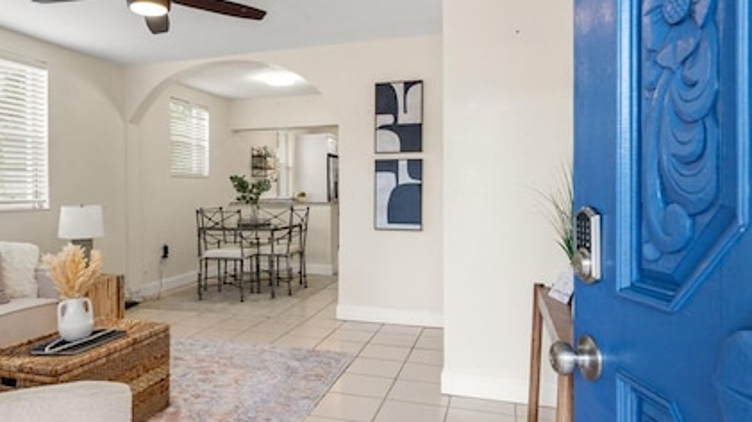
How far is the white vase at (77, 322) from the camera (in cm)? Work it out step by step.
Endpoints: (74, 297), (74, 341)
True size ≈ 21.1 cm
Apparent size = 341 - 297 = 44 px
Focal length ≈ 500 px
Distance = focal length · true size / apparent size = 500 · 21.1 / 44 = 239.8 cm
